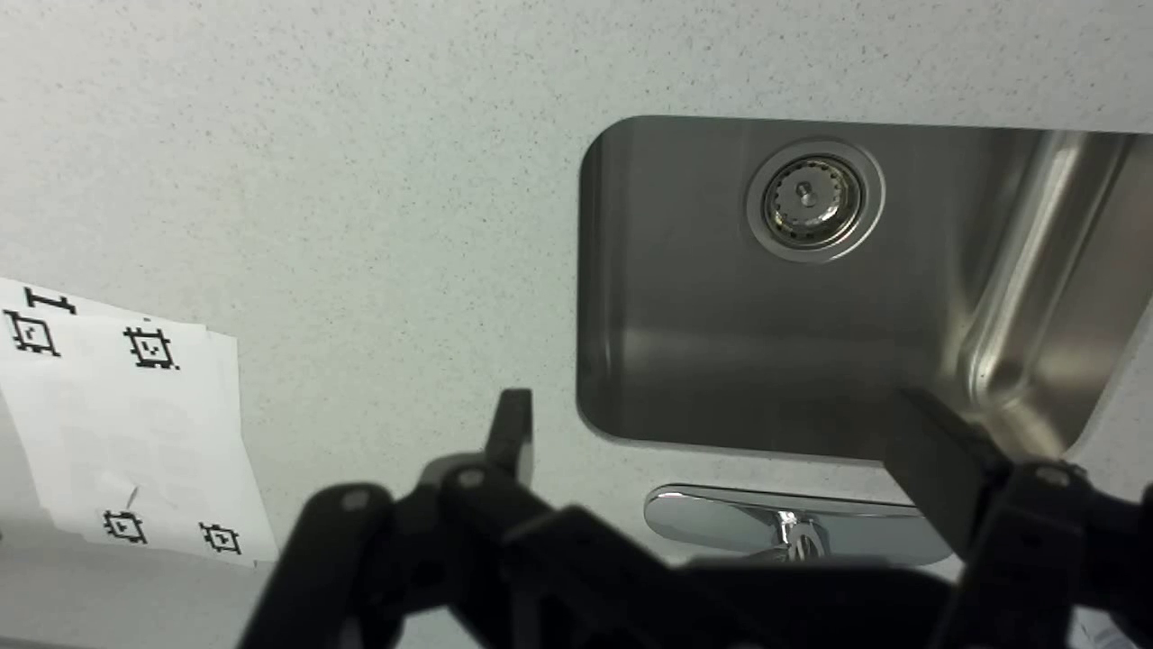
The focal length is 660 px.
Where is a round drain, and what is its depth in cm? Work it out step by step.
Position in the image: (814, 199)
Endpoints: (746, 201), (883, 201)
Size in the image = 883 − 746 = 137 px
Actual size ≈ 11.8 cm
Distance from the camera = focal length × actual size / size in the image = 660 × 11.8 / 137 = 56.8 cm
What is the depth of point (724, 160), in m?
0.572
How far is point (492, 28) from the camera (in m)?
0.394
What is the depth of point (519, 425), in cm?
13.6
